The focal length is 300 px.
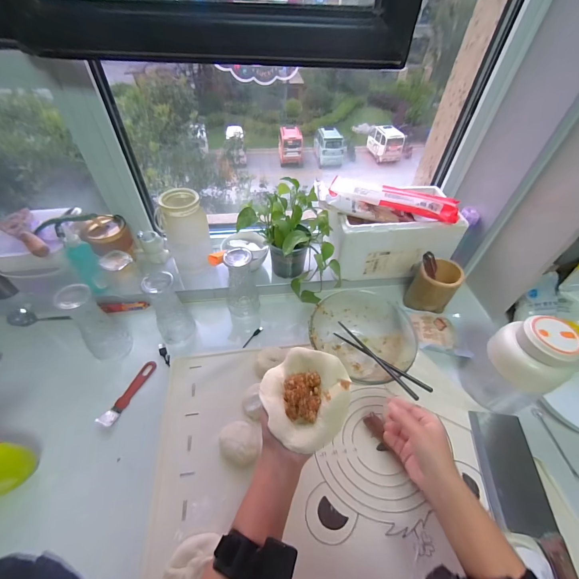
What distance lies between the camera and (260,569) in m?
0.289

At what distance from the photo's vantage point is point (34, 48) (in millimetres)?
435

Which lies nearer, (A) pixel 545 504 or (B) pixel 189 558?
(B) pixel 189 558

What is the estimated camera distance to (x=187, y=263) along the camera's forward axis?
0.722 m

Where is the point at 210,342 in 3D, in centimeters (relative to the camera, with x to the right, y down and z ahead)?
(-27.2, 18.2, 102.2)

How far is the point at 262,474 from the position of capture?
1.189 feet

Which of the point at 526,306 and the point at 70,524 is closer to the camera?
the point at 70,524

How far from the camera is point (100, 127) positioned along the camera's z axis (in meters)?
0.564

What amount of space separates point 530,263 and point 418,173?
479 millimetres

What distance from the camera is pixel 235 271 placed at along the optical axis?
0.585 meters

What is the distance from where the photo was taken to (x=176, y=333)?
1.975 ft

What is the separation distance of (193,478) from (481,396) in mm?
543

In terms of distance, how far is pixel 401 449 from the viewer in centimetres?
43.9

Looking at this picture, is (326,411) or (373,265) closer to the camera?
(326,411)

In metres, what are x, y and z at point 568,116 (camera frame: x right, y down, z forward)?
(0.468, -0.290, 0.497)

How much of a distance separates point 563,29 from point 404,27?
32.1 centimetres

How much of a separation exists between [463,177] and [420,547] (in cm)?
74.7

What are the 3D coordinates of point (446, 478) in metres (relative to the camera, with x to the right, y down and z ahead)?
(0.192, 0.231, 0.363)

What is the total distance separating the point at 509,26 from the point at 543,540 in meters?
0.852

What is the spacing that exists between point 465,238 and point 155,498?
831 millimetres

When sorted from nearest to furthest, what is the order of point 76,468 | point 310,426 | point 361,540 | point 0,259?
point 310,426 → point 361,540 → point 76,468 → point 0,259

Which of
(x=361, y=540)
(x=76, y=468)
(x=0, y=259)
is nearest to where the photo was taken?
(x=361, y=540)

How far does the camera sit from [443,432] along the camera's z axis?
0.400 metres
